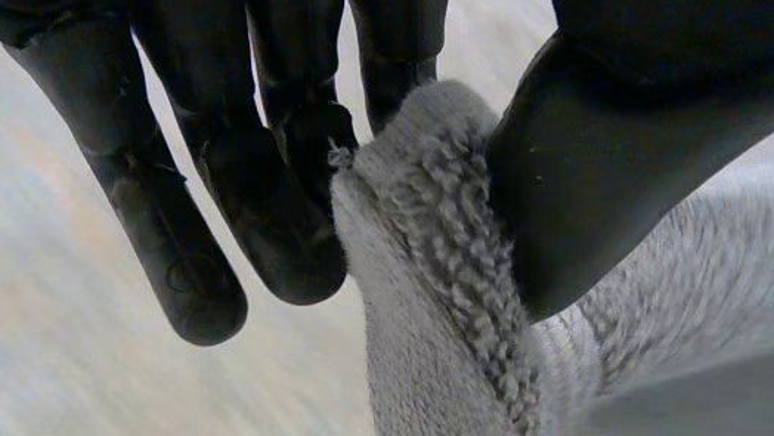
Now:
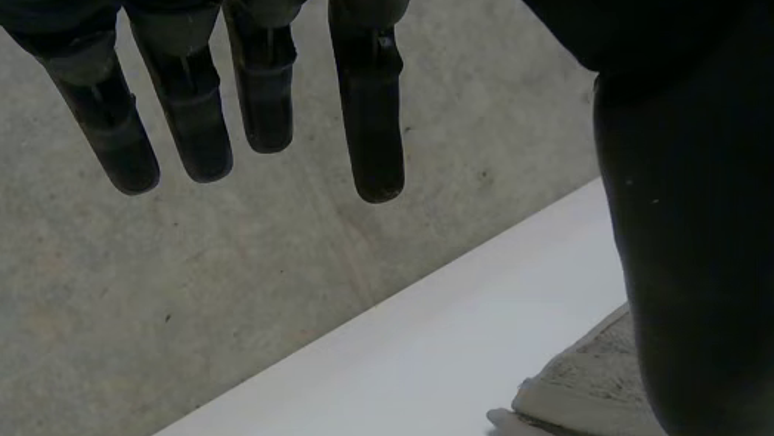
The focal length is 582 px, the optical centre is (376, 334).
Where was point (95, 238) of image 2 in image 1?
[293, 432]
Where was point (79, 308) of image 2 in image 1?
out of view
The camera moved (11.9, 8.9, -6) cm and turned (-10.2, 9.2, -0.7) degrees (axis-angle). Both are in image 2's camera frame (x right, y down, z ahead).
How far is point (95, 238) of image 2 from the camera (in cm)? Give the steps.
In image 1: (293, 432)
Lens distortion: small
Without the rotation = (293, 432) rotated by (10.2, -9.2, 0.7) degrees = (196, 327)
Parallax in x = 196 − 95 = 101 px
Pixels from centre = 196 − 376 = -180 px
Depth = (focal length × move right − pixels from centre × move ahead) ÷ parallax = (582 × 11.9 − (-180) × (-6)) ÷ 101 = (6925.8 − 1080) ÷ 101 = 5845.8 ÷ 101 = 57.9 cm
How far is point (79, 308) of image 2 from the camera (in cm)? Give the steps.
In image 1: out of view, so can't triangulate
Depth ≈ 56.8 cm
